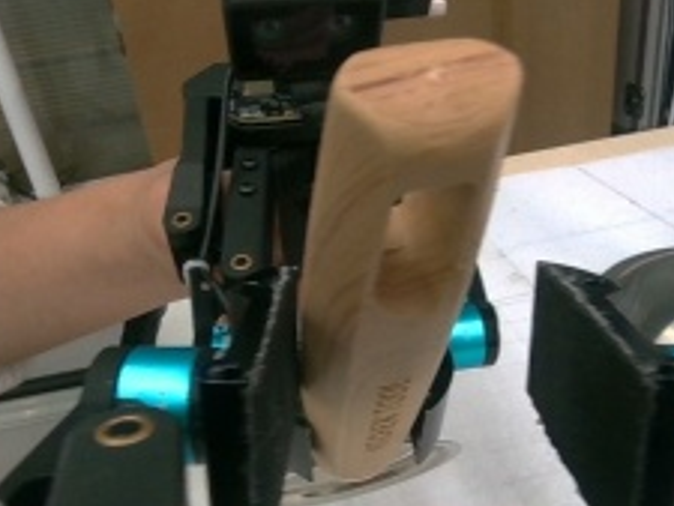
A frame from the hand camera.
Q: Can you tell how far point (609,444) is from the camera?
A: 7.7cm.
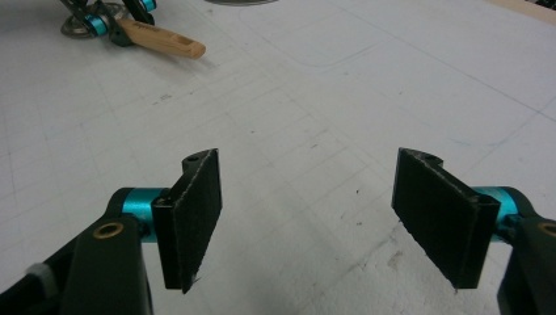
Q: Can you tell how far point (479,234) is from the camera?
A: 6.8cm.
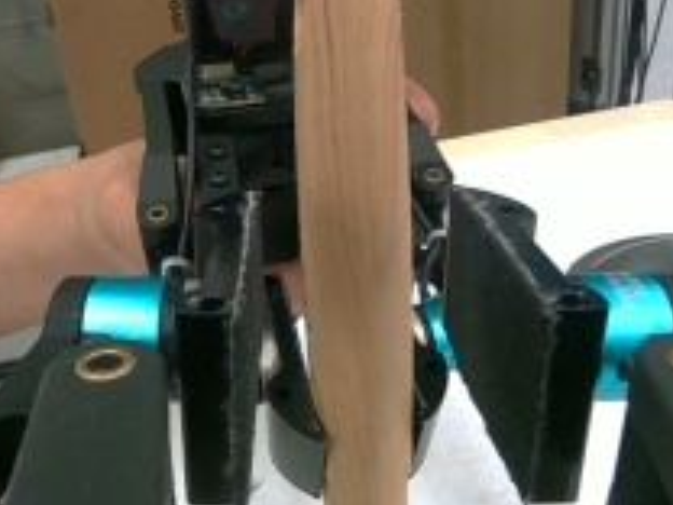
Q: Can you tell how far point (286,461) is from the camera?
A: 13.5cm.
